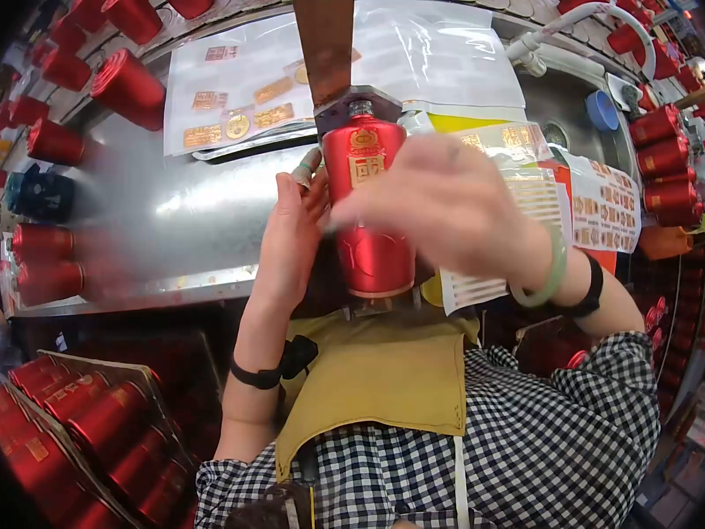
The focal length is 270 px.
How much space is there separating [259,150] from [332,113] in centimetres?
13.6

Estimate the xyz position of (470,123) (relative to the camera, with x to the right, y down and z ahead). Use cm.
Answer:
(17.7, -21.4, 34.4)

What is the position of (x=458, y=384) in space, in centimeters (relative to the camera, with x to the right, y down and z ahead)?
(9.4, 11.0, 21.6)

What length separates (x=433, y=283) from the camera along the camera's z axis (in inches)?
14.13

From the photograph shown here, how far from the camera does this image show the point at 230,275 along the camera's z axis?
0.358 metres

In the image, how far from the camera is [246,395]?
28.2 centimetres

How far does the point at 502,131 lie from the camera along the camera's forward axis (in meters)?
0.349

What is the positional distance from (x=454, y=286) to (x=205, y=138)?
42.8 cm

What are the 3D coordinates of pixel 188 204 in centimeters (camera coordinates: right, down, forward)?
(-25.4, -8.9, 35.5)

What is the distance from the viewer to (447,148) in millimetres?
141

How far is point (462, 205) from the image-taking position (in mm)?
132

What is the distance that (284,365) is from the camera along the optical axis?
31.5cm

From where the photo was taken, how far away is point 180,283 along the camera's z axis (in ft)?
1.179

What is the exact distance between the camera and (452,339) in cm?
29.4

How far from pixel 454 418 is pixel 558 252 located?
0.157m
